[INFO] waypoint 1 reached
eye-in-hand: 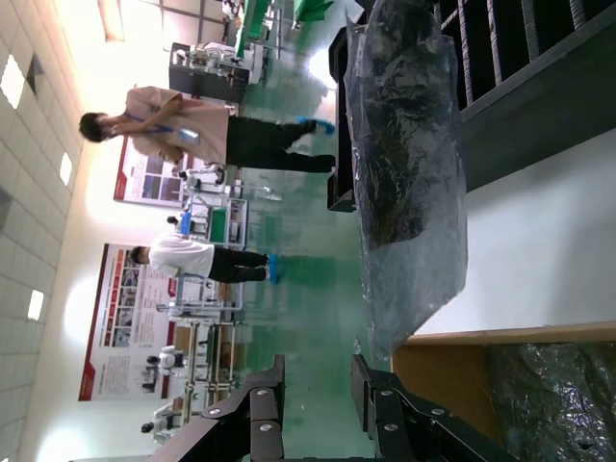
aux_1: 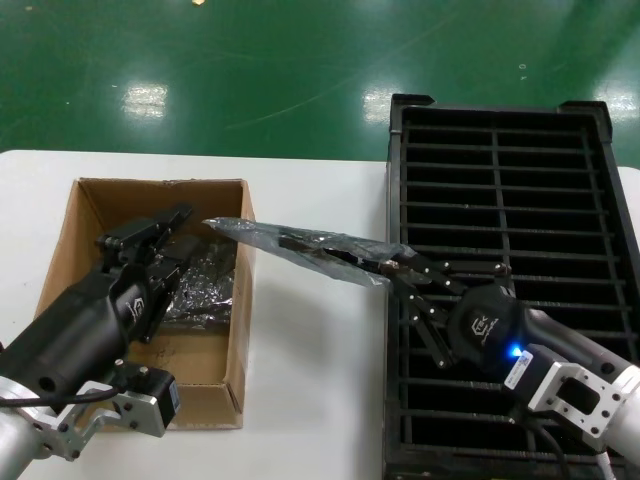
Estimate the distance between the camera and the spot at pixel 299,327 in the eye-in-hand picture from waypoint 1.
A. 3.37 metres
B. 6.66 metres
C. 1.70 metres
A. 3.37 metres
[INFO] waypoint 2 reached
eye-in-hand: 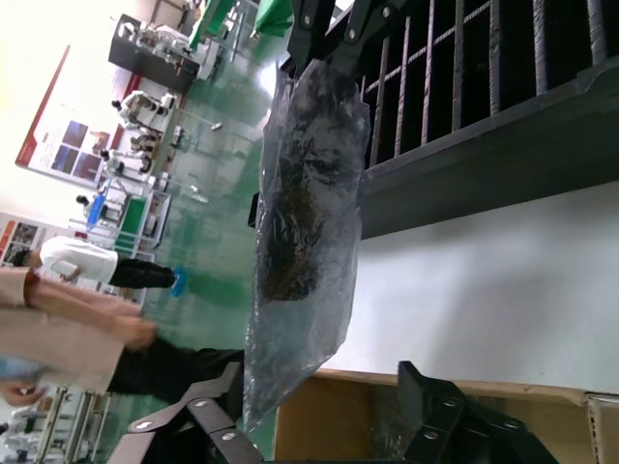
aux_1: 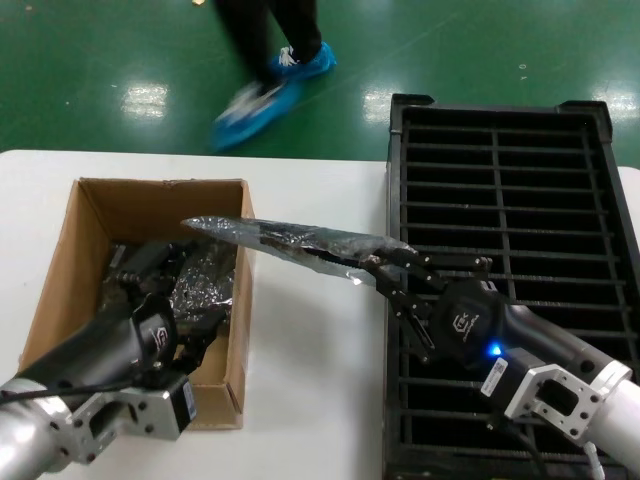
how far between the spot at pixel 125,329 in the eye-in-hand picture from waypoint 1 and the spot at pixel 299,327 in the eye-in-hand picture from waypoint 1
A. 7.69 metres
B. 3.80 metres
B. 3.80 metres
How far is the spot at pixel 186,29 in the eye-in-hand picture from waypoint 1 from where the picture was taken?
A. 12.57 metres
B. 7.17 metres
B. 7.17 metres
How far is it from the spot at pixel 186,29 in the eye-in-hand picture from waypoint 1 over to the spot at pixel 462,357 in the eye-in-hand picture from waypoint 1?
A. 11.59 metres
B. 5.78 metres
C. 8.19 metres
C. 8.19 metres
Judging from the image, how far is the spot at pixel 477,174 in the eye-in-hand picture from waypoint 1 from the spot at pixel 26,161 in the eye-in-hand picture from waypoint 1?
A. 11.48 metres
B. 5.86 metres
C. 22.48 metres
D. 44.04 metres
B. 5.86 metres
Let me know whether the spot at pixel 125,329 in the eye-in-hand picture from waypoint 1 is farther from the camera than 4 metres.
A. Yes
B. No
A. Yes
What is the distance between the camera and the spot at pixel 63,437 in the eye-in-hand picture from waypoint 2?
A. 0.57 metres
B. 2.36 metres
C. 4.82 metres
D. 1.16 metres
C. 4.82 metres
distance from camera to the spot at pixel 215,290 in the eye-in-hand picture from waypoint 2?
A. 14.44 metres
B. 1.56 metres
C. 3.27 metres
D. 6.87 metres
C. 3.27 metres
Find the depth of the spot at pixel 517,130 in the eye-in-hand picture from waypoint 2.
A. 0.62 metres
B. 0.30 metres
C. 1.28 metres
B. 0.30 metres
